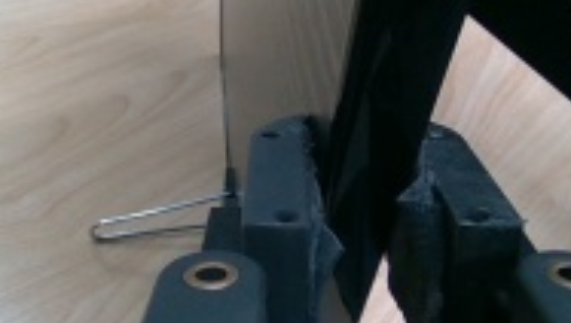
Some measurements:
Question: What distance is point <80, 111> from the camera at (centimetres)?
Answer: ~37.4 centimetres

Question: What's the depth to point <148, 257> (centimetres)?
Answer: ~33.1 centimetres

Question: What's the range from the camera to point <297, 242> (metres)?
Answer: ~0.079 metres

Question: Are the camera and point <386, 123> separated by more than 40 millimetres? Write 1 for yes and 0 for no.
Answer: 1

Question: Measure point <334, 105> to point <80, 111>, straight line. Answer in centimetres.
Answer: ~31.2 centimetres

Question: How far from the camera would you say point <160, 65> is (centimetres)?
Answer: ~42.3 centimetres

